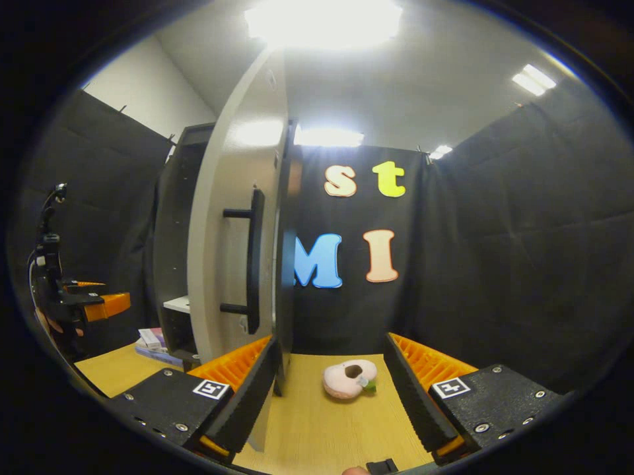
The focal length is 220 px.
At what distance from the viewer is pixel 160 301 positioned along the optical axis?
0.444 meters

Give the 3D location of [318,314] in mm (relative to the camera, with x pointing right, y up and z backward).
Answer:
(4, -418, -950)

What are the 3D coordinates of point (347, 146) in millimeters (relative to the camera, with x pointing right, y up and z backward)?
(191, 679, -1247)

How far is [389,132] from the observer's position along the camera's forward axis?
1819mm

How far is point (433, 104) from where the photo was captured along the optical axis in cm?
130.3

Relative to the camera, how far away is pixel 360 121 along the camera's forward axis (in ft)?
5.654

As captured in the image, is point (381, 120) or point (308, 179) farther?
point (381, 120)

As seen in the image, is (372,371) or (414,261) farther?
(414,261)

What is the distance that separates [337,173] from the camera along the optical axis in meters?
1.172

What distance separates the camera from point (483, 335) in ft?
1.635

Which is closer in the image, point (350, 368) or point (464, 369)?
point (464, 369)

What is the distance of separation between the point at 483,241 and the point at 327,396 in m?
0.839

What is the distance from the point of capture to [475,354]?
49.1 cm

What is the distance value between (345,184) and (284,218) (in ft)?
2.529

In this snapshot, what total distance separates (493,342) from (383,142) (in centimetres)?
205.8

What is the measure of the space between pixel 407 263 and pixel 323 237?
0.456 m

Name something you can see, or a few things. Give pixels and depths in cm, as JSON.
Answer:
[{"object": "pink plush toy", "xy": [347, 379], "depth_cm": 48.3}]

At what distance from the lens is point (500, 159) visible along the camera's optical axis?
1.808 feet
